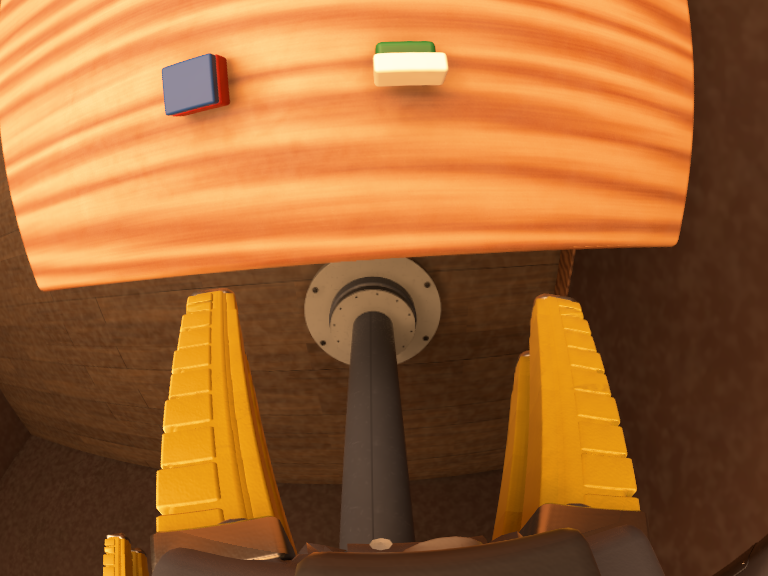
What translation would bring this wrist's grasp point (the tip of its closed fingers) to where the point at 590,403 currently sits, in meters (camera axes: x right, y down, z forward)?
(0.054, 0.010, -0.069)

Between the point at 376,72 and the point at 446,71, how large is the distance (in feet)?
0.189

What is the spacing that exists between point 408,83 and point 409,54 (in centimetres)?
2.9

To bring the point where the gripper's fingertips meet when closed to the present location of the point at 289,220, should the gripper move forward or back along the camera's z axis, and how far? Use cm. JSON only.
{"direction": "forward", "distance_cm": 21.6}

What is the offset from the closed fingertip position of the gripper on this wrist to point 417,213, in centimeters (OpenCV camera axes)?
(3.5, -10.0, 21.8)

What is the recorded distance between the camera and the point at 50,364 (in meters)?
1.523

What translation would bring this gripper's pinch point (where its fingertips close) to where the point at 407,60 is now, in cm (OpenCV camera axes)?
(1.8, -20.5, 9.4)

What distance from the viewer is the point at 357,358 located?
1017 mm

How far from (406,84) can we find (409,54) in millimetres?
31

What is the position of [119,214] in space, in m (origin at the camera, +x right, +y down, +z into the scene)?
(-0.335, -0.093, 0.343)

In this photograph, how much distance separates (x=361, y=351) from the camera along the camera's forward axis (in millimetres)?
1036

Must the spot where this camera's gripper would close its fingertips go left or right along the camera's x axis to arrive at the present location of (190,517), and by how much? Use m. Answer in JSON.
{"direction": "left", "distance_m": 0.036}

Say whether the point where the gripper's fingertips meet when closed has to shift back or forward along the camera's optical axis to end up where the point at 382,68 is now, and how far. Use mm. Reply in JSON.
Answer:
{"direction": "forward", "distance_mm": 95}

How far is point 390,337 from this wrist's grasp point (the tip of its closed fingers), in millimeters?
999

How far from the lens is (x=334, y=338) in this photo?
50.55 inches

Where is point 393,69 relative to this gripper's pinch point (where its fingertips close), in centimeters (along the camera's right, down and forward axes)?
(0.7, -19.6, 9.6)

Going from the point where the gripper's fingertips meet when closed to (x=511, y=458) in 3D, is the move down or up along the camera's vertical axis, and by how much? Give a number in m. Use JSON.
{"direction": "down", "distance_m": 0.036}

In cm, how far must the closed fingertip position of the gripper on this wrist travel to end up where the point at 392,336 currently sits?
102.5

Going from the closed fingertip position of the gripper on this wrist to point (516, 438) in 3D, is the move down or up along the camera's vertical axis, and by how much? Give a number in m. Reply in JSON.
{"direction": "down", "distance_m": 0.031}

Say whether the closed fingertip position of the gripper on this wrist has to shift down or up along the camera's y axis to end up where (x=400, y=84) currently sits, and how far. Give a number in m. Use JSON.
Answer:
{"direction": "up", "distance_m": 0.198}
